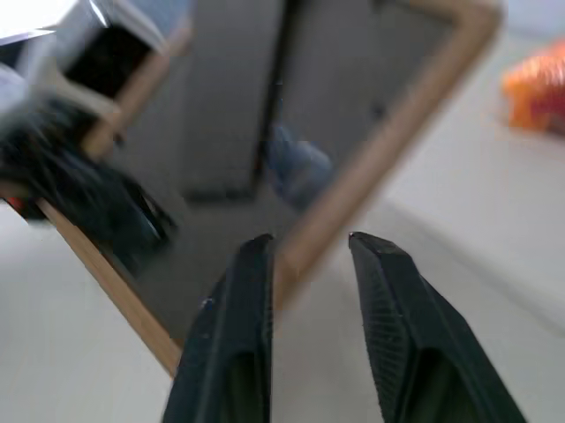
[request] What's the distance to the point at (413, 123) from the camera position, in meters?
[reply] 0.111 m.
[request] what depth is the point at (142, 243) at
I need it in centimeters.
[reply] 14.0 cm.
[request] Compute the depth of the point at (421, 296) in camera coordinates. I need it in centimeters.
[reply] 6.7 cm.
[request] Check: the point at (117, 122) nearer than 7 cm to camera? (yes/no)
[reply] No.
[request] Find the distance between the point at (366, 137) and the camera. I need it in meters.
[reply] 0.116 m.
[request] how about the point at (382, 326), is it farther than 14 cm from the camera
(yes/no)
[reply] No.
